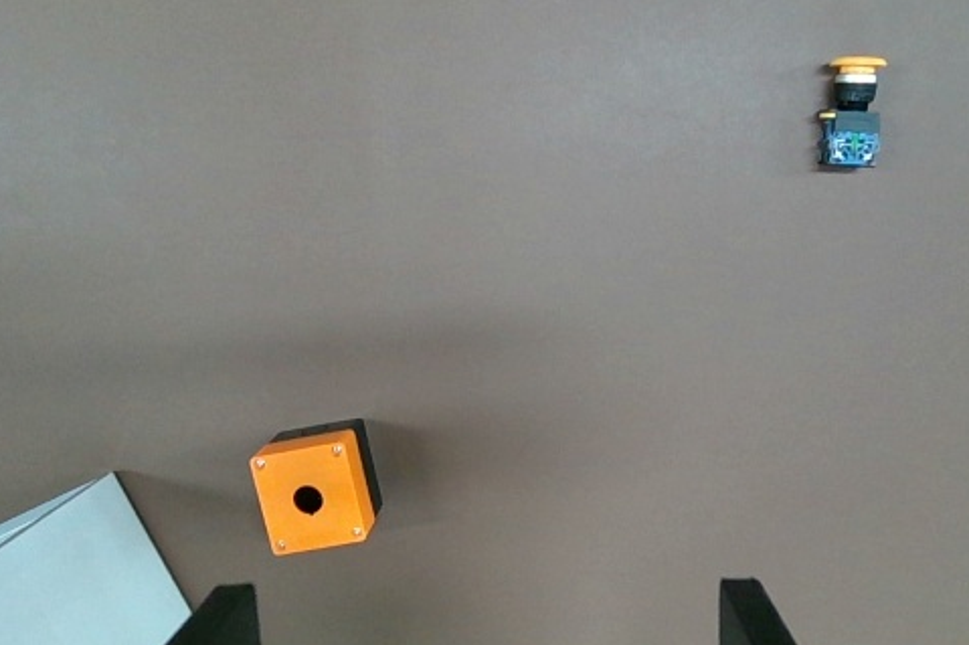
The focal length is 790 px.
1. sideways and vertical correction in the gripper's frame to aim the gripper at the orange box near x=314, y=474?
left: 15.0 cm / down: 10.6 cm
